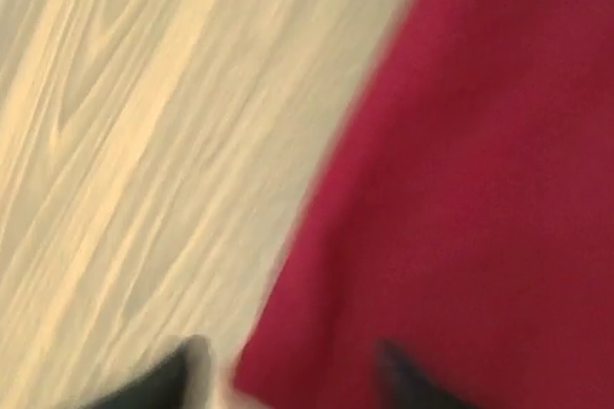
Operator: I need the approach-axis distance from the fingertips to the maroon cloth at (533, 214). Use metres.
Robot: 0.026
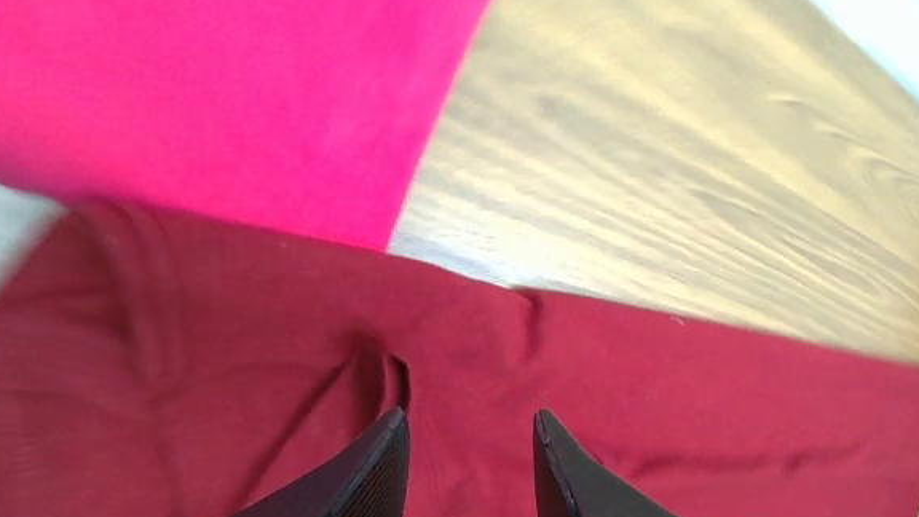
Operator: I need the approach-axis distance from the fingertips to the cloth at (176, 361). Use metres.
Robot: 0.050
